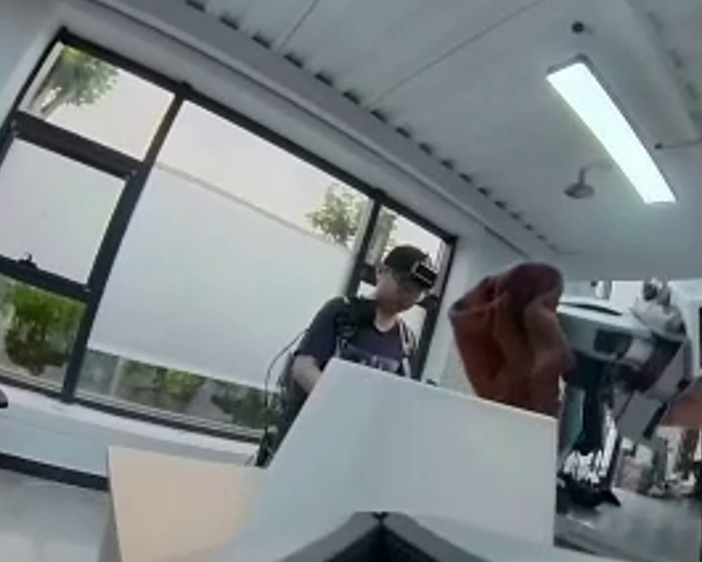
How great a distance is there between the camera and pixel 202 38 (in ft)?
7.328

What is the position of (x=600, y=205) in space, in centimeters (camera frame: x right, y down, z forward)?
(198.9, -63.7, 287.0)

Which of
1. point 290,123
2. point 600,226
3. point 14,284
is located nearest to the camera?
point 14,284

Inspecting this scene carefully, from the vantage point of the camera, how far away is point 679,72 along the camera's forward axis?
150.0cm

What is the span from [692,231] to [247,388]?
366.9 cm

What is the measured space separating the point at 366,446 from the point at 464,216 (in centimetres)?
354.4

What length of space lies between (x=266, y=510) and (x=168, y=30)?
2.807 meters

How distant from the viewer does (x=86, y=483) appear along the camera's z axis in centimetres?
190.6

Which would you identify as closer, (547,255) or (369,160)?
(369,160)

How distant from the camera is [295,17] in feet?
6.937

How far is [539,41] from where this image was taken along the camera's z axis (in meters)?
1.734

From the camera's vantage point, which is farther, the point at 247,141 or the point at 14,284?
the point at 247,141

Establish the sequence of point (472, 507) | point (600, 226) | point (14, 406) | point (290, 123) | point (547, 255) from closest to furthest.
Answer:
point (472, 507), point (14, 406), point (290, 123), point (600, 226), point (547, 255)

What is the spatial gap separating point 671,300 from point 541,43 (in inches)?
79.06

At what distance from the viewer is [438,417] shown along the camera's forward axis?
172 mm

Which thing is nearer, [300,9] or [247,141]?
[300,9]

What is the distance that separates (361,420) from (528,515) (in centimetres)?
10.8

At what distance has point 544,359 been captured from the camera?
305mm

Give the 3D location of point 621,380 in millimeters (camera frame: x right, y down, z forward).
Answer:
(241, 86, 305)

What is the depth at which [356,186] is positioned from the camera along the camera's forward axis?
3.205m

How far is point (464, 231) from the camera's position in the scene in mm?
3594

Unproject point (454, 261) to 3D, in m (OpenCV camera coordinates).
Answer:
(0.964, -0.194, 3.665)

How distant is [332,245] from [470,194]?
4.138 feet
